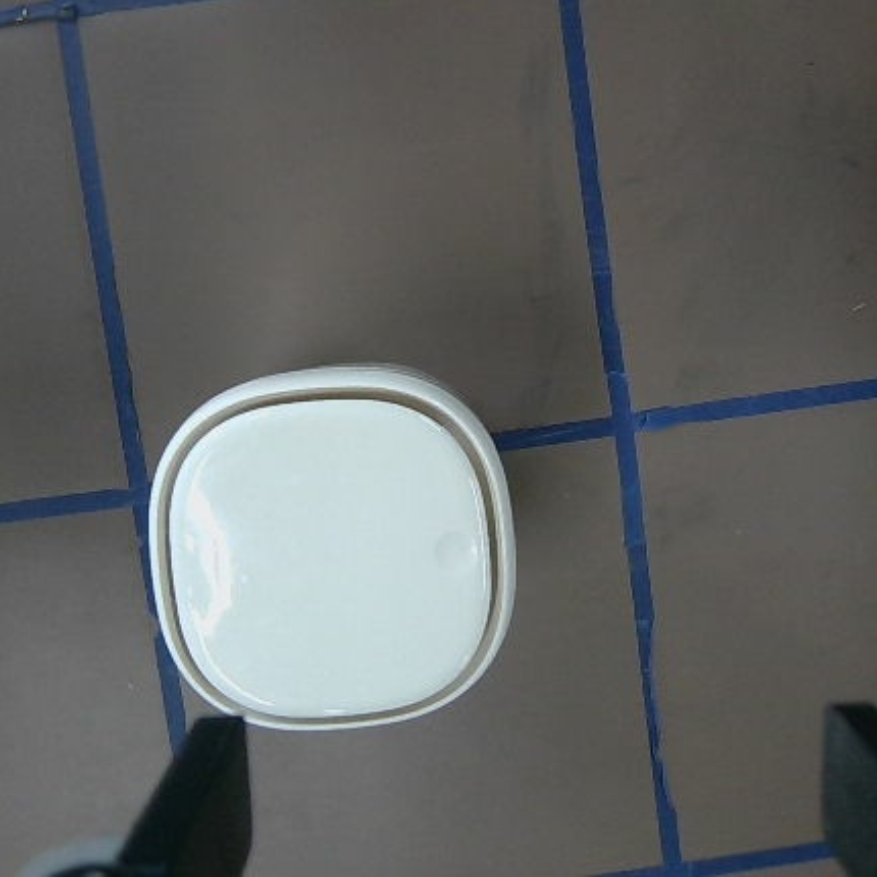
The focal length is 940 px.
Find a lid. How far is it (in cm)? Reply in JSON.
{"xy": [329, 551], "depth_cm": 33.9}
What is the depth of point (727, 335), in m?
0.47
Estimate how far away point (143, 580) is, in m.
0.47
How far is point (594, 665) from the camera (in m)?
0.48
